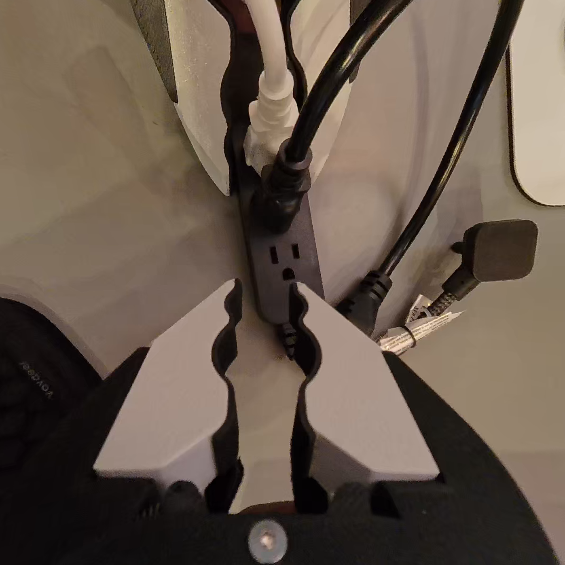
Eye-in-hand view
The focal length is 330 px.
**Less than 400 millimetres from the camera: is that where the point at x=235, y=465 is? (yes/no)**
yes

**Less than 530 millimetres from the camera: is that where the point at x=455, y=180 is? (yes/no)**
yes

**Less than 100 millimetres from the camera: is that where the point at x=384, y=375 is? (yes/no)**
yes

